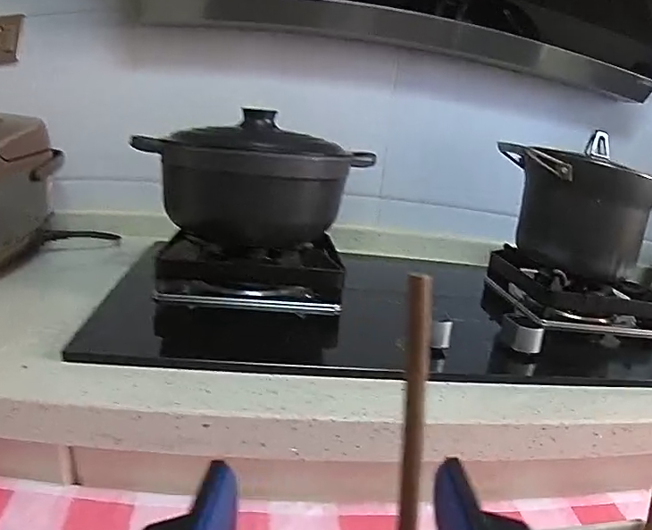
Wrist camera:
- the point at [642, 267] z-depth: 1.054 m
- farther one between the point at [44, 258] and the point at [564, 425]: the point at [44, 258]
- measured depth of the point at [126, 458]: 0.408 m
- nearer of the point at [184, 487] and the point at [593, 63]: the point at [184, 487]
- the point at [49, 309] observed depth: 0.558 m
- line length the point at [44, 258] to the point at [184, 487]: 0.488 m
